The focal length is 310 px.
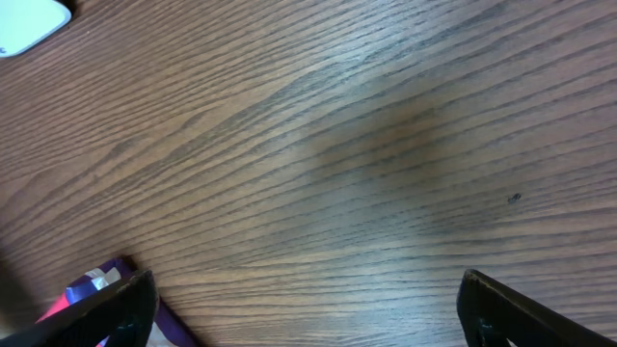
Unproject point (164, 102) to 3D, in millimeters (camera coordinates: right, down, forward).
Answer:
(-102, -50, 225)

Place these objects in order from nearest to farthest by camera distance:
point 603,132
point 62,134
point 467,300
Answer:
point 467,300 < point 603,132 < point 62,134

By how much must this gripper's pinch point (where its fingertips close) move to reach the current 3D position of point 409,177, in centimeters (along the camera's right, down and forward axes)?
(6.5, -3.1, 10.0)

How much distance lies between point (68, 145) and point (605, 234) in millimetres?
381

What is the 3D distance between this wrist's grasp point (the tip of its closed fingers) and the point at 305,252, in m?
0.135

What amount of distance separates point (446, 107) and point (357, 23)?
0.071 m

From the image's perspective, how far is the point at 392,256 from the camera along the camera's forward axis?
0.211 meters

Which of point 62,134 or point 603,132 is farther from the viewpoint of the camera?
point 62,134

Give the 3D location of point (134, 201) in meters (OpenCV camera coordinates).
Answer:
(-0.141, 0.024, 0.256)

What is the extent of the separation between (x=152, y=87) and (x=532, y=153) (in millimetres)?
248

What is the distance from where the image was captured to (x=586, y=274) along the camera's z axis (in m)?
0.183

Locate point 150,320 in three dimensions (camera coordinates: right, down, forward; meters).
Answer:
(-0.046, 0.044, 0.093)

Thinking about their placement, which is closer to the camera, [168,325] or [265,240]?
[265,240]

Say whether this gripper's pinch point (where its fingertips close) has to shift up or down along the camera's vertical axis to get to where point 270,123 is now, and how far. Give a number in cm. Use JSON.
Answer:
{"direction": "up", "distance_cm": 6.7}

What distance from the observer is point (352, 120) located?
194mm

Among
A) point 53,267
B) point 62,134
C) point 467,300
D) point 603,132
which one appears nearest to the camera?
point 467,300

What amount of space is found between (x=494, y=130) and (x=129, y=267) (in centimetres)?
30.3

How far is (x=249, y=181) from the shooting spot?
224 mm

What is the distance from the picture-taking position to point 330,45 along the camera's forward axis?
186mm

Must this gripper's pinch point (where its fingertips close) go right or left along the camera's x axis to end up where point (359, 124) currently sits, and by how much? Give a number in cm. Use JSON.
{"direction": "right", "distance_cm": 3.3}

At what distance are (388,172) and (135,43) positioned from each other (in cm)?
19.6

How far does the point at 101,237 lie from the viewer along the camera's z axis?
0.277 m

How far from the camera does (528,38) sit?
161 mm

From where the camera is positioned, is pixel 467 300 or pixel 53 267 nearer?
pixel 467 300

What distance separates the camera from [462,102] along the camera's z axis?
0.176 m

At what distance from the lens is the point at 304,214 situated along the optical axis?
8.65 inches

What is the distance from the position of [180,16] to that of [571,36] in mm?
224
